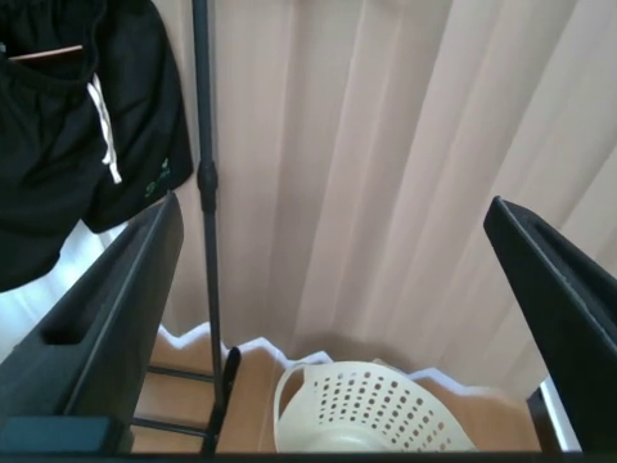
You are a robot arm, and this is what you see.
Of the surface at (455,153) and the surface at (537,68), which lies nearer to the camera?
surface at (537,68)

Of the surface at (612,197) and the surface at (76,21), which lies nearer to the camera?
surface at (76,21)

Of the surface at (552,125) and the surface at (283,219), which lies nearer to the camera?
surface at (552,125)

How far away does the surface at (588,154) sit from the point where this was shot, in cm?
77

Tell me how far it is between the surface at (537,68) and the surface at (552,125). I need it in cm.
12

